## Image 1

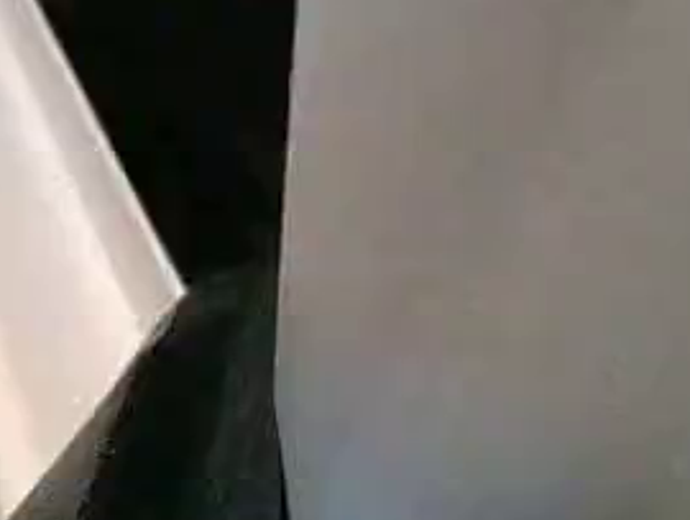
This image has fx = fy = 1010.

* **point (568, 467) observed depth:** 6.5 cm
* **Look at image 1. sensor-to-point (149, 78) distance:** 28.6 cm
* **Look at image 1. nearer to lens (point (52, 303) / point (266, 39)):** Point (52, 303)
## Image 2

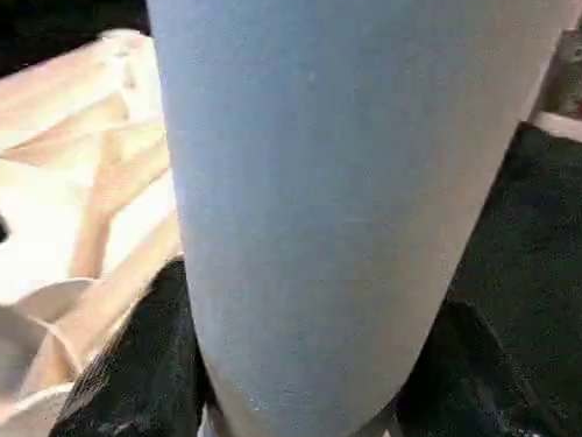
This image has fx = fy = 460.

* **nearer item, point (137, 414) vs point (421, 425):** Point (137, 414)
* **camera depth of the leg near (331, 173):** 4.7 cm
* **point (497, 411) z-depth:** 6.3 cm
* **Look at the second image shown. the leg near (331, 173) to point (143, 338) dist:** 4.5 cm
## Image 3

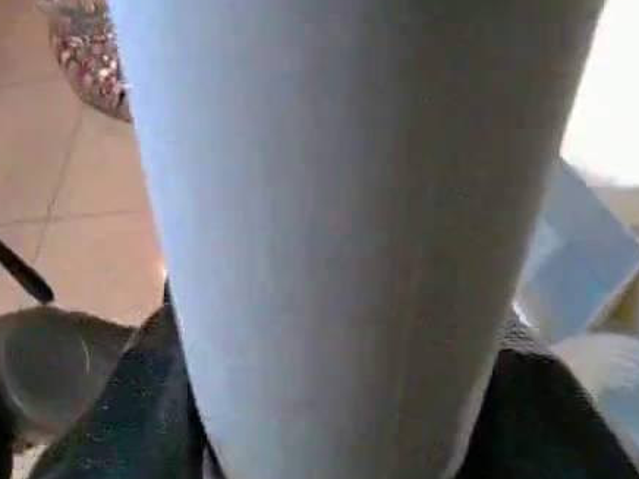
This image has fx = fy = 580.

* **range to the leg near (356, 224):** 4.9 cm
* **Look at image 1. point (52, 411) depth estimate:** 17.0 cm
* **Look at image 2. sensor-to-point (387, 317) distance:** 6.3 cm
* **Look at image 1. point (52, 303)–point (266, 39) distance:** 14.3 cm
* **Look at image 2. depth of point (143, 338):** 7.2 cm
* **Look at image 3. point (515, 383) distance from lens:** 7.8 cm
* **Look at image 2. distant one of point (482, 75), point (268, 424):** Point (268, 424)
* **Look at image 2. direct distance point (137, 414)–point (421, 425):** 4.9 cm
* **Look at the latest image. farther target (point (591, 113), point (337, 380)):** Point (591, 113)
